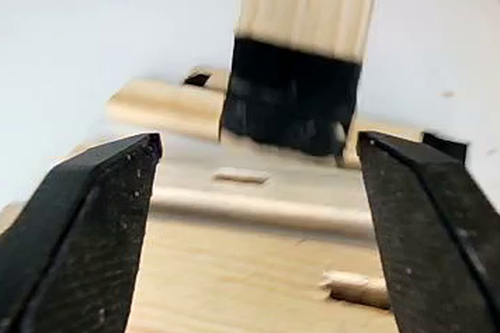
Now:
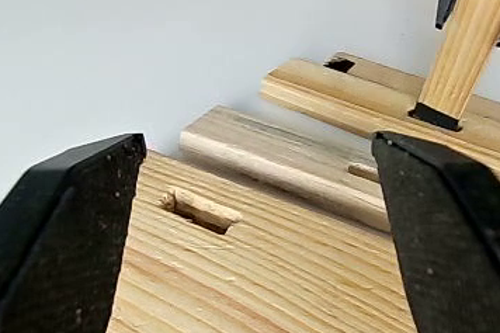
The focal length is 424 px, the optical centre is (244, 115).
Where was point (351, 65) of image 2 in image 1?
[207, 78]
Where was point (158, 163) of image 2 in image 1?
hidden
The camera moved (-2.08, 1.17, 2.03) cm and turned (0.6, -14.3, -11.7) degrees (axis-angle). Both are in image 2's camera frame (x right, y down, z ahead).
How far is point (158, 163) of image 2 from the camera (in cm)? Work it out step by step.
In image 1: hidden, so can't triangulate
Estimated depth ≈ 22.2 cm
